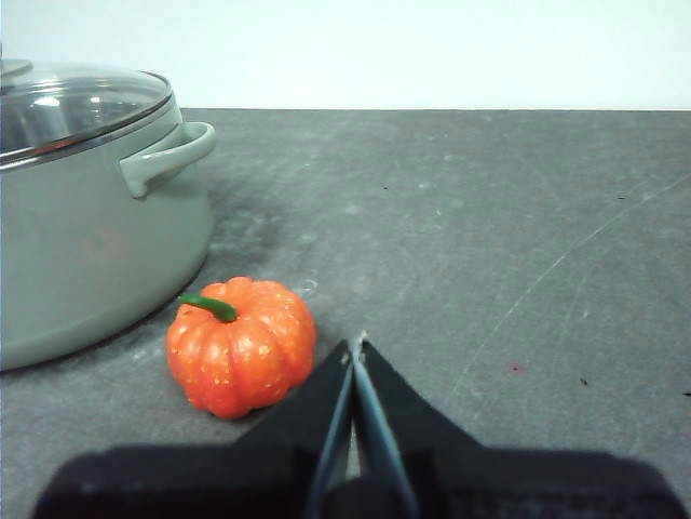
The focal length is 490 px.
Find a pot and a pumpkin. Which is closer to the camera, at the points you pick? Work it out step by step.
Pot: at (106, 215), depth ~ 28.7 cm
Pumpkin: at (241, 340), depth ~ 25.1 cm
Depths: 25.1 < 28.7
Closer: pumpkin
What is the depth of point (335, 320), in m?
0.34
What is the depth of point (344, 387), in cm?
10.5
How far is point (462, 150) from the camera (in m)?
0.59
